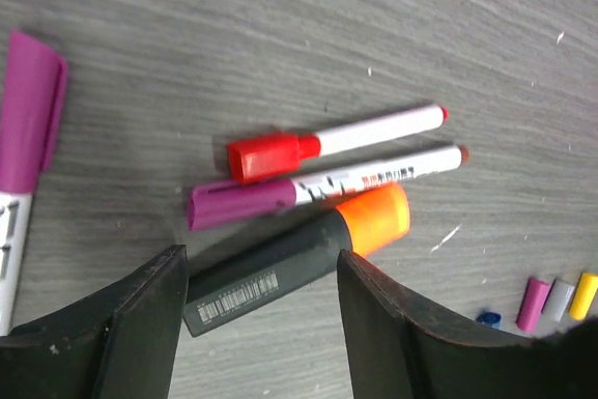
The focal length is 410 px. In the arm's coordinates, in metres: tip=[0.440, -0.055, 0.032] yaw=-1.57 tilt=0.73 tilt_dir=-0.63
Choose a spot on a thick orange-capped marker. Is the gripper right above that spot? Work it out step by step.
Thick orange-capped marker: pixel (292, 264)
Spot straight below the gripper: (252, 248)
Gap right in the image ≈ 0.013 m
Gap up in the image ≈ -0.006 m
Image right, in the arm's axes = (cos(yaw), sin(yaw)) = (cos(-1.57), sin(-1.57)) = (0.001, -1.000)
Image up, in the arm's axes = (-sin(yaw), cos(yaw)) = (1.000, 0.001)
Move = gap right × image right + gap up × image up = 0.013 × (0.001, -1.000) + (-0.006) × (1.000, 0.001) = (-0.006, -0.013) m
Target = tip + move = (0.440, -0.055) + (-0.006, -0.013) = (0.434, -0.068) m
Length of the move = √((-0.006)² + (-0.013)²) = 0.014 m
Lined up (within 0.02 m)? 0.014 < 0.02, so yes
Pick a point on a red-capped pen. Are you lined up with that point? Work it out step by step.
Red-capped pen: pixel (333, 142)
Spot straight below the gripper: (252, 248)
Gap right in the image ≈ 0.033 m
Gap up in the image ≈ 0.039 m
Image right, in the arm's axes = (cos(yaw), sin(yaw)) = (cos(-1.57), sin(-1.57)) = (0.001, -1.000)
Image up, in the arm's axes = (-sin(yaw), cos(yaw)) = (1.000, 0.001)
Move = gap right × image right + gap up × image up = 0.033 × (0.001, -1.000) + 0.039 × (1.000, 0.001) = (0.039, -0.033) m
Target = tip + move = (0.440, -0.055) + (0.039, -0.033) = (0.479, -0.088) m
Length of the move = √(0.039² + (-0.033)²) = 0.051 m
Lined up (within 0.02 m)? 0.051 ≥ 0.02, so no
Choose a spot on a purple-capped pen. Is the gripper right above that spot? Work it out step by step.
Purple-capped pen: pixel (323, 187)
Spot straight below the gripper: (252, 248)
Gap right in the image ≈ 0.032 m
Gap up in the image ≈ 0.021 m
Image right, in the arm's axes = (cos(yaw), sin(yaw)) = (cos(-1.57), sin(-1.57)) = (0.001, -1.000)
Image up, in the arm's axes = (-sin(yaw), cos(yaw)) = (1.000, 0.001)
Move = gap right × image right + gap up × image up = 0.032 × (0.001, -1.000) + 0.021 × (1.000, 0.001) = (0.021, -0.032) m
Target = tip + move = (0.440, -0.055) + (0.021, -0.032) = (0.461, -0.087) m
Length of the move = √(0.021² + (-0.032)²) = 0.038 m
Lined up (within 0.02 m)? 0.038 ≥ 0.02, so no
